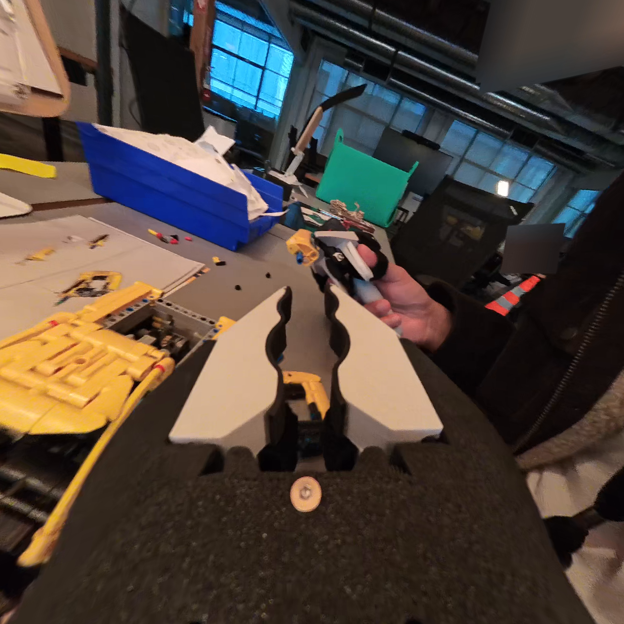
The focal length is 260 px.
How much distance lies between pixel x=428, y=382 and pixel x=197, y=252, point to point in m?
0.417 meters.
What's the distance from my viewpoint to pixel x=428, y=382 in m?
0.078 meters.
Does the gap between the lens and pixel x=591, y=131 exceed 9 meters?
No.
